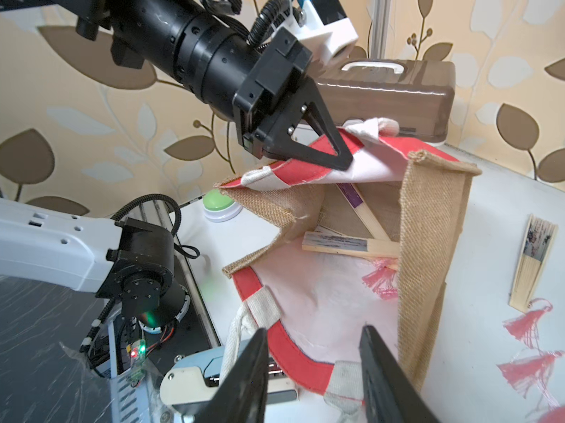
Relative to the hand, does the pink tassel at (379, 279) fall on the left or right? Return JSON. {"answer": "right"}
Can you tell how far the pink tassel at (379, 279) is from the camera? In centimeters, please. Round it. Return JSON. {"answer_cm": 39}
